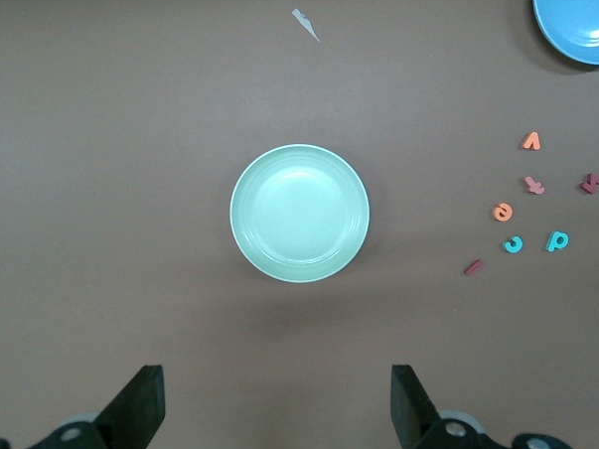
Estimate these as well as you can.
Along the camera's viewing axis, pixel (564, 295) is 579mm out.
From the viewpoint of this photo, pixel (183, 87) is 551mm away.
The camera sees pixel (28, 52) at a depth of 550mm.
The distance separating pixel (76, 397) and pixel (364, 277) is roughly 504mm.
The camera sees pixel (364, 277) at a depth of 583mm.
